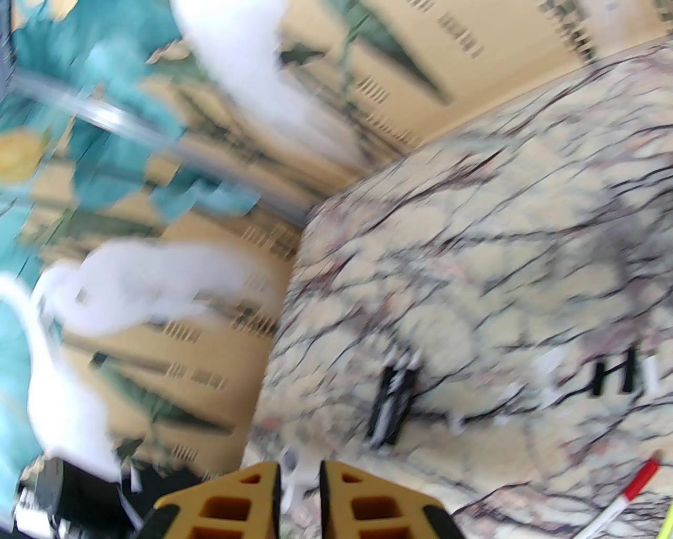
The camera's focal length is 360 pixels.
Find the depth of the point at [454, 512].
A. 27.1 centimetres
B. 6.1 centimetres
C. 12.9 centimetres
A. 27.1 centimetres
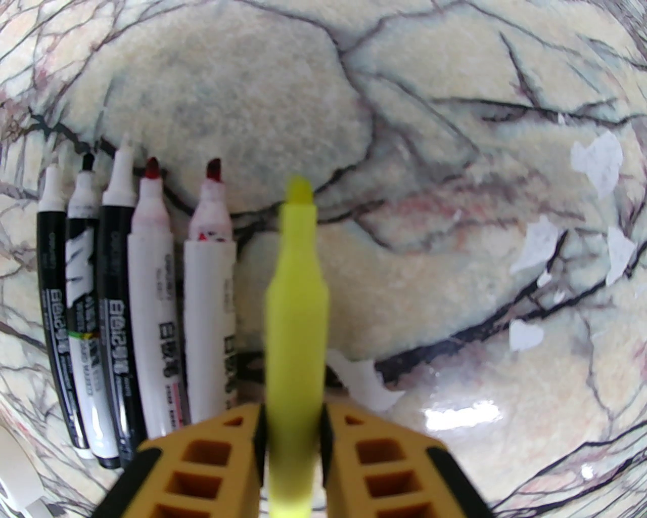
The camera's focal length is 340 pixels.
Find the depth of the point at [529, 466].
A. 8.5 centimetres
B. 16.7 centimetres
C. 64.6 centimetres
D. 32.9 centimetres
A. 8.5 centimetres
